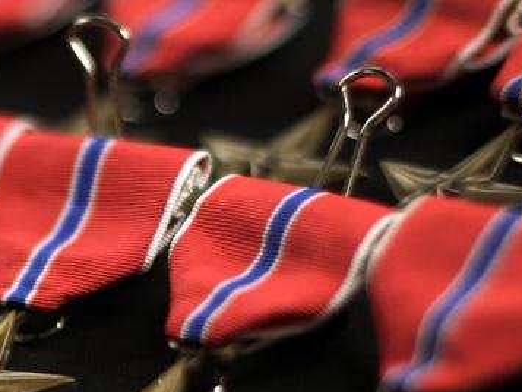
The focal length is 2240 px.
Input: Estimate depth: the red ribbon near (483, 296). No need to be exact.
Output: Approx. 32 centimetres
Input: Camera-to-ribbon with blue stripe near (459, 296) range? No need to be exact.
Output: Approx. 32 centimetres
